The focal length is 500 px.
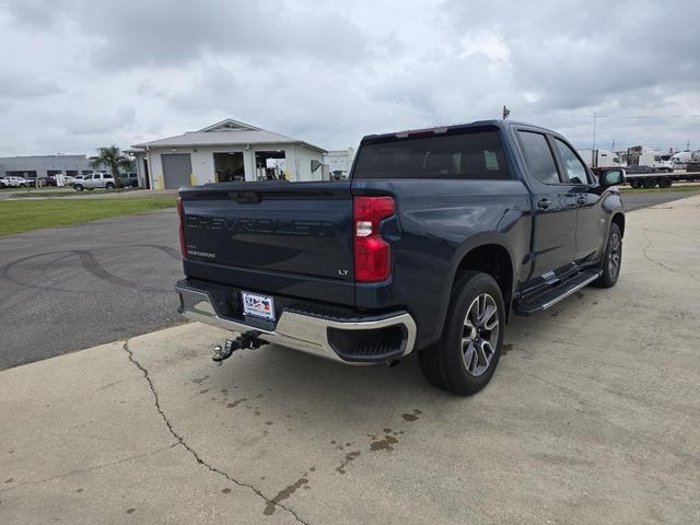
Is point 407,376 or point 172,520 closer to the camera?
point 172,520

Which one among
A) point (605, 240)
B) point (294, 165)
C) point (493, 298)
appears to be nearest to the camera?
point (493, 298)

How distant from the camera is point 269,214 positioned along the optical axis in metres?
3.00

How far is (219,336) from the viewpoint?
4.79m

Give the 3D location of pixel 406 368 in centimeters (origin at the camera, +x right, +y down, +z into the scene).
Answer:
(45, 83, 393)

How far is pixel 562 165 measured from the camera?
15.9 feet

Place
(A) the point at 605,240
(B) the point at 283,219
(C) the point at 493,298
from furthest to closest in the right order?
(A) the point at 605,240
(C) the point at 493,298
(B) the point at 283,219

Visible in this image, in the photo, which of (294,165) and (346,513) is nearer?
(346,513)

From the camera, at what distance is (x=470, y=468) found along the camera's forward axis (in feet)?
8.58

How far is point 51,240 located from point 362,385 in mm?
10982

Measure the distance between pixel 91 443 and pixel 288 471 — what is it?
128 cm

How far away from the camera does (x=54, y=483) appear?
8.59 ft

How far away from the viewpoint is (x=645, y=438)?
284 cm

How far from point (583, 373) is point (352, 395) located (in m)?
1.75

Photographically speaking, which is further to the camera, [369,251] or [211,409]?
[211,409]

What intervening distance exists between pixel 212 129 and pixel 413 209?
42.1 m

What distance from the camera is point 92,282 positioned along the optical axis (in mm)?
7039

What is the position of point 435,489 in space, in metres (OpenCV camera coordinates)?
(0.42, 1.12, 2.46)

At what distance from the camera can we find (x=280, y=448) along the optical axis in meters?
2.86

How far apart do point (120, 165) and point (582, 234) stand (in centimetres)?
5959

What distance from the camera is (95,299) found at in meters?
6.14

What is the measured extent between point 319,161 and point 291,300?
44157 millimetres

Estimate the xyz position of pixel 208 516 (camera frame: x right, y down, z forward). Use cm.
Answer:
(-66, 119, 233)
